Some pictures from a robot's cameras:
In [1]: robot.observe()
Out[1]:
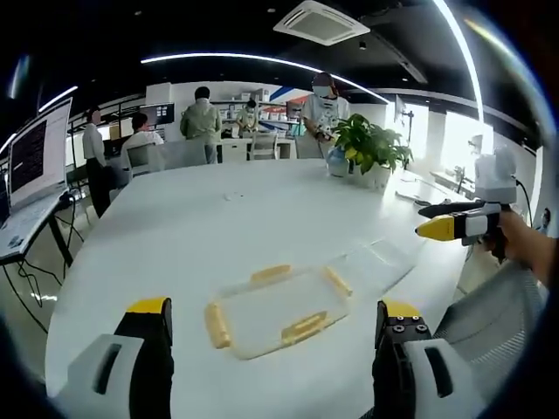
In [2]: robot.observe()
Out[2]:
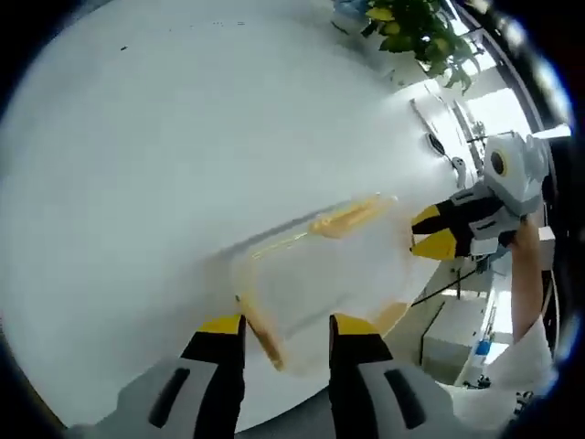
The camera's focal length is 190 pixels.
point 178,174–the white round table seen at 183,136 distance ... 4.2 centimeters
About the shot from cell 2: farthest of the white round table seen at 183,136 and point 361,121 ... point 361,121
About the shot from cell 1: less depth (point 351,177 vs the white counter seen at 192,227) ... the white counter seen at 192,227
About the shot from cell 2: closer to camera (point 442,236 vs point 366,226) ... point 442,236
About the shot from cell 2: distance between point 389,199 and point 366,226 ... 7.2 centimeters
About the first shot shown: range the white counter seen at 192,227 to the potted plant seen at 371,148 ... 74.0 centimeters
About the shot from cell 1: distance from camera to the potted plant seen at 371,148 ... 68.7 centimeters
